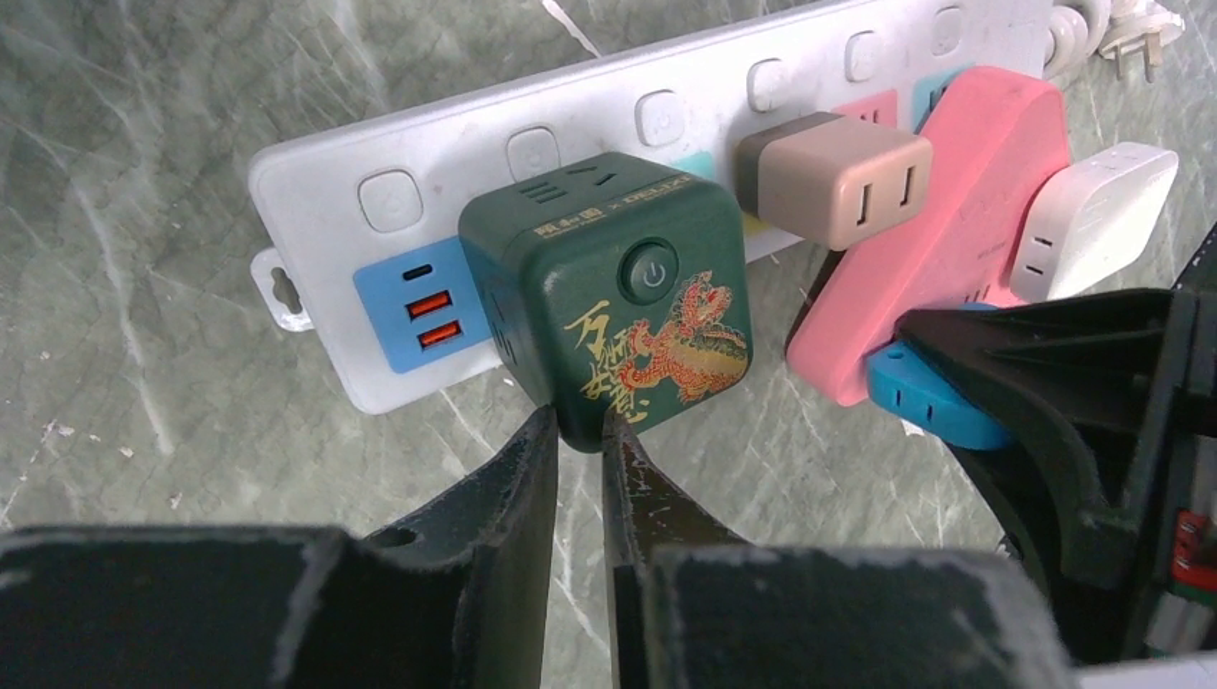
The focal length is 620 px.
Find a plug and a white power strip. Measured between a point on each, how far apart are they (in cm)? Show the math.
Plug: at (830, 171), depth: about 17.3 cm
White power strip: at (365, 187), depth: about 16.4 cm
Gap in the image plane: about 12.7 cm
Depth gap = 17.3 - 16.4 = 0.9 cm
Distance = sqrt(gap in the image plane^2 + depth gap^2) = sqrt(12.7^2 + 0.9^2) = 12.7 cm
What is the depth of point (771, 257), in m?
0.27
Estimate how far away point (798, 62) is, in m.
0.20
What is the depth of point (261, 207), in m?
0.16
